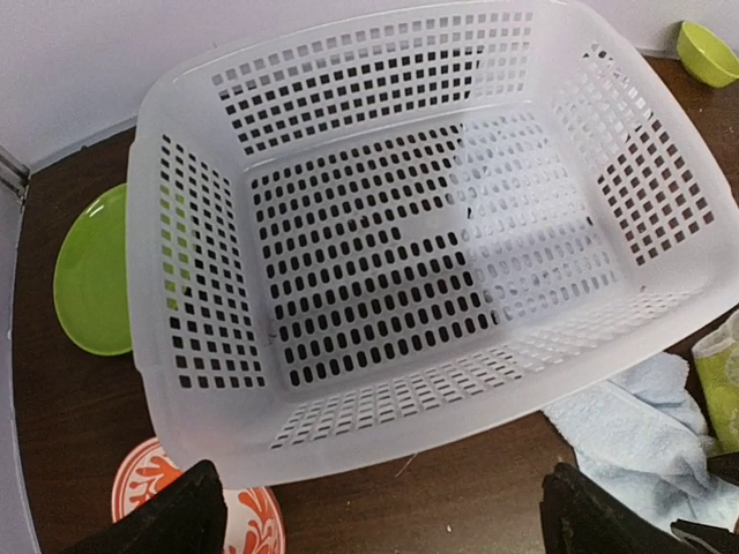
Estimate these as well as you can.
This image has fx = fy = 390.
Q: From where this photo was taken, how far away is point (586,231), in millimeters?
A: Point (586,231) sits about 275 mm away.
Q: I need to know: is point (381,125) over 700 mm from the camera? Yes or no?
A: no
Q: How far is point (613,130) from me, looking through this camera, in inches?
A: 9.5 in.
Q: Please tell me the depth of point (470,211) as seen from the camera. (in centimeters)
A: About 28.3 cm from the camera.
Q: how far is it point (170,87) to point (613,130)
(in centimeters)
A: About 31.9 cm.
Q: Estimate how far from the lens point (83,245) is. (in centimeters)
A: Point (83,245) sits about 27.7 cm away.
